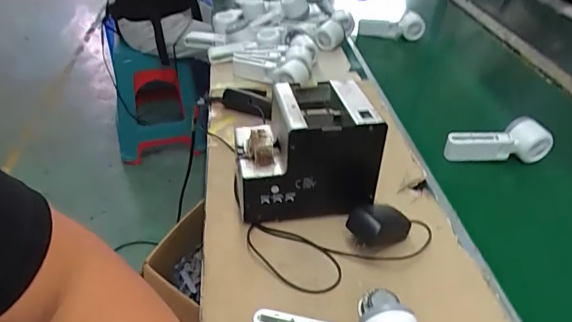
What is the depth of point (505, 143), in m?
0.689
